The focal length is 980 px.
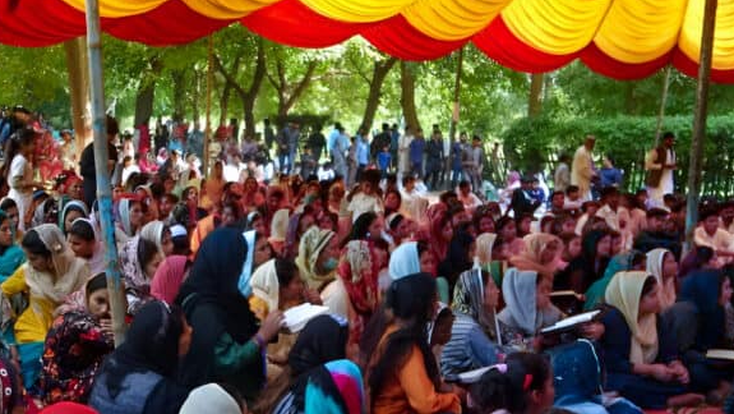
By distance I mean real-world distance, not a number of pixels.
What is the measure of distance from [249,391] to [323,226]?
317 cm

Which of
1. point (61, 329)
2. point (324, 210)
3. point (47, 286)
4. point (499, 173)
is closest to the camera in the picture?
point (61, 329)

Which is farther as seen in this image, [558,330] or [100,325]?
[558,330]

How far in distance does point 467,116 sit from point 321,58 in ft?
24.5

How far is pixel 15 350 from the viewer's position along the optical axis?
220 inches

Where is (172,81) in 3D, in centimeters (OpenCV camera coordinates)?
(-543, -352, 2698)

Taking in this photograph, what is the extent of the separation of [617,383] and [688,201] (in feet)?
7.86

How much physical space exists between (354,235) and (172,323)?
4.24 meters

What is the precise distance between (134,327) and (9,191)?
6401 mm

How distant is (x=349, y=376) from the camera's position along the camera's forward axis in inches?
151

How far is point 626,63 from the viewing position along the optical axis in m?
13.1

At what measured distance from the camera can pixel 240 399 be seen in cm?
319

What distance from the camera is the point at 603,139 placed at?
20727mm

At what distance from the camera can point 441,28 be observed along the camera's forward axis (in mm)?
11418

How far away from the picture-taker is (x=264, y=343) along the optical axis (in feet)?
16.9

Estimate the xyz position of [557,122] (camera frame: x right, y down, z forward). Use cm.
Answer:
(416, -187, 2211)

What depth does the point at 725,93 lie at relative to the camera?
2426 centimetres

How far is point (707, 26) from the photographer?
7.73 metres

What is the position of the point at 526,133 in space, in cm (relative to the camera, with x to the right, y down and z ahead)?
(358, -166, 2260)

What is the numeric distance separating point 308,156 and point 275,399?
22.3 metres

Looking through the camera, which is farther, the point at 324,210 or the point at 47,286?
the point at 324,210

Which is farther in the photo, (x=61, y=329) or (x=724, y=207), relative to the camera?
(x=724, y=207)

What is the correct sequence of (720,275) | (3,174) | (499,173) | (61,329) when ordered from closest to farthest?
(61,329) < (720,275) < (3,174) < (499,173)
